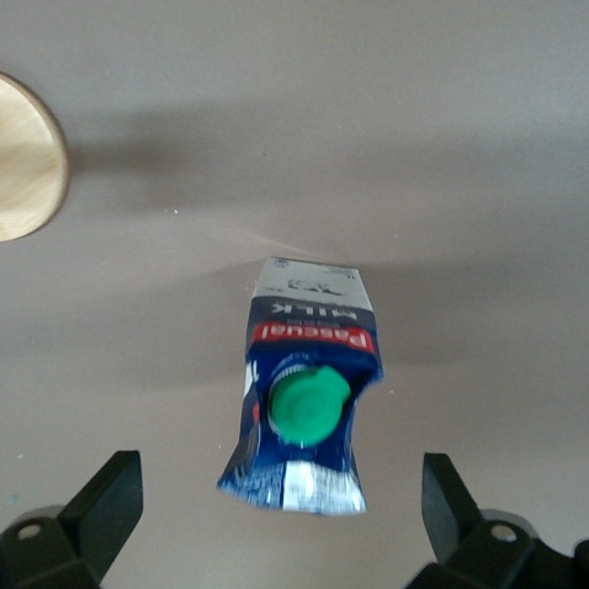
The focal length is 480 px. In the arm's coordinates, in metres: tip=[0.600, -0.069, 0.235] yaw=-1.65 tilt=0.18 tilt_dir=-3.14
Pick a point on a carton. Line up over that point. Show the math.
Carton: pixel (306, 392)
Where the gripper would land: (286, 422)
Error right in the image: about 0.009 m
Error up in the image: about 0.013 m
Image right, in the arm's axes = (cos(yaw), sin(yaw)) = (cos(-1.65), sin(-1.65)) = (-0.079, -0.997)
Image up, in the arm's axes = (-sin(yaw), cos(yaw)) = (0.997, -0.079)
Move = error right * image right + error up * image up = 0.009 * (-0.079, -0.997) + 0.013 * (0.997, -0.079) = (0.012, -0.010) m
New position = tip + move = (0.600, -0.069) + (0.012, -0.010) = (0.612, -0.079) m
Distance to move = sqrt(0.012^2 + (-0.010)^2) = 0.016 m
Lined up before moving (within 0.02 m)? 0.016 < 0.02, so yes
